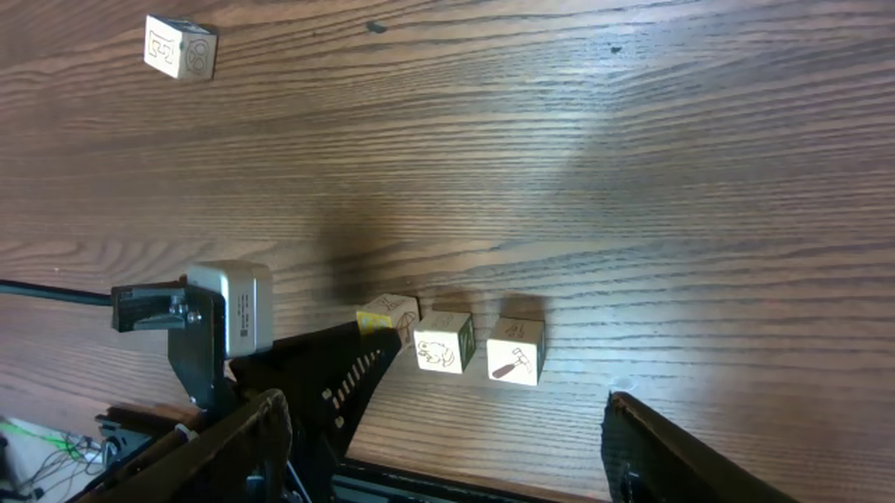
(1) Test item: indicate whether the hammer-marked block seen at (518, 354) is located left or right of the gripper. Reply in plain English.
Solution: To reach the hammer-marked block seen at (518, 354), the hand has to go right.
(2) Would a 30 centimetres advance of the TCP along its approach vector fall short of the hammer-marked block seen at (518, 354)? Return a boolean.
Solution: False
